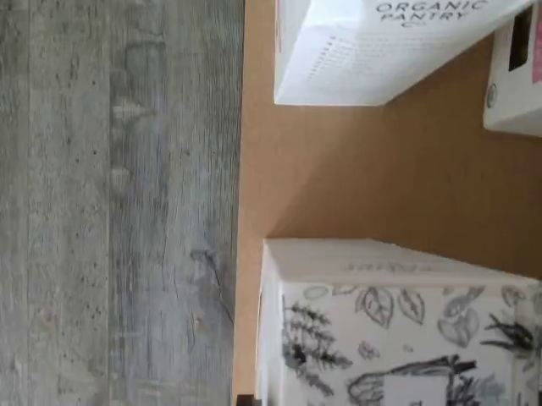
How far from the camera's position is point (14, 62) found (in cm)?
35.5

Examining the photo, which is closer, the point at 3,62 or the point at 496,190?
the point at 496,190

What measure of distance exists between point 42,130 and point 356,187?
22.2cm

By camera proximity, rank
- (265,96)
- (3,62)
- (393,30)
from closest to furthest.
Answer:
(393,30)
(265,96)
(3,62)

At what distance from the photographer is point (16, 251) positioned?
359 mm

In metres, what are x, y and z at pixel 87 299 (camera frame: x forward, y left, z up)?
(0.365, 0.136, -0.062)

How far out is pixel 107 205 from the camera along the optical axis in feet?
1.196

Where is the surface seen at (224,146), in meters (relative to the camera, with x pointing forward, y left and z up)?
(0.371, 0.039, 0.048)

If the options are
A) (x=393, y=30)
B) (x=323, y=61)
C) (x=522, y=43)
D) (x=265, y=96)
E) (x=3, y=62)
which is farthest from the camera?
(x=3, y=62)

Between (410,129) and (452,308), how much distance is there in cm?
19.8

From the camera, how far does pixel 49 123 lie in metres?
0.359

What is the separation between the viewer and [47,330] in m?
0.363

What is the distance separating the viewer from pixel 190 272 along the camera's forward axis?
0.372m

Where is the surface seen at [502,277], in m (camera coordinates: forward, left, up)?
(0.129, -0.056, -0.016)

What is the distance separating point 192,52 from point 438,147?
0.605 feet

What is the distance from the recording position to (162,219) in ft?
1.209

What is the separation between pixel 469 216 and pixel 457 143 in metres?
0.044

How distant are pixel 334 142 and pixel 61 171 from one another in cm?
19.4

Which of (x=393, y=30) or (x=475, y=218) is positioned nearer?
(x=393, y=30)

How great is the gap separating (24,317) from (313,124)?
0.798ft

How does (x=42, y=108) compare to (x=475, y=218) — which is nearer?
(x=475, y=218)

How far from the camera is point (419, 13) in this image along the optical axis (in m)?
0.142

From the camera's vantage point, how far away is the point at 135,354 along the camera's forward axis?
1.214 ft
